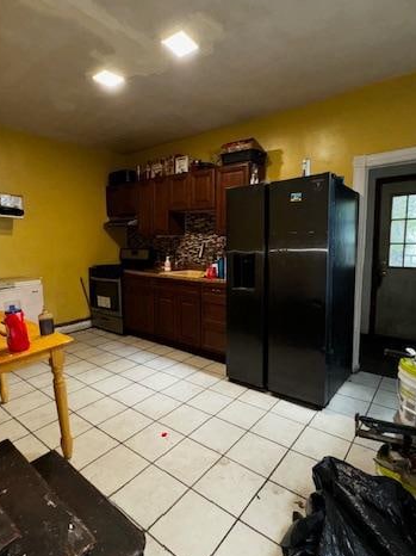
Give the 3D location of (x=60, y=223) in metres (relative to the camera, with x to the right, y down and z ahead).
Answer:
(-2.09, -0.77, 4.29)

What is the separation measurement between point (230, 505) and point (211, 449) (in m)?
0.43

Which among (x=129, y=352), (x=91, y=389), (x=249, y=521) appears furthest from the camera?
(x=129, y=352)

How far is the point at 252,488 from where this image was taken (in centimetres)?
168

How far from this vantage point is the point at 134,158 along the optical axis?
4.90 m

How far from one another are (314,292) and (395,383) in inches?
55.3

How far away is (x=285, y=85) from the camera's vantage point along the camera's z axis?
2712mm

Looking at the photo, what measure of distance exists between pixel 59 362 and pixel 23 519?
2.61 ft

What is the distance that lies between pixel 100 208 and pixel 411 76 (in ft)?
13.5

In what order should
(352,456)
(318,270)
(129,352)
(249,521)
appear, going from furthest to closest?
(129,352) → (318,270) → (352,456) → (249,521)

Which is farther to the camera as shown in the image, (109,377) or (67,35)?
(109,377)

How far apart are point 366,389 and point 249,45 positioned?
2986 mm

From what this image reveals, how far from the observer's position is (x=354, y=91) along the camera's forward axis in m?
2.79

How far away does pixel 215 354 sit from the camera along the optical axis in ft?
11.5

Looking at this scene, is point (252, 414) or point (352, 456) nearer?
point (352, 456)

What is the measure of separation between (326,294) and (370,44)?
1.83 m

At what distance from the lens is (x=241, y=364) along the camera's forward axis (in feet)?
9.27

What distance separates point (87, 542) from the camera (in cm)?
101

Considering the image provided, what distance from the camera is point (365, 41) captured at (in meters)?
2.12

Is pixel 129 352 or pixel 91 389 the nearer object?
pixel 91 389

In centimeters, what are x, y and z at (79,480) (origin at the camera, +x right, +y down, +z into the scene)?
(-62, 97, 146)

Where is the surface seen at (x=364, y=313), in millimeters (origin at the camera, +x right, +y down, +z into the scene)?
(2255, 505, 4330)

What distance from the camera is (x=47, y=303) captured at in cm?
424
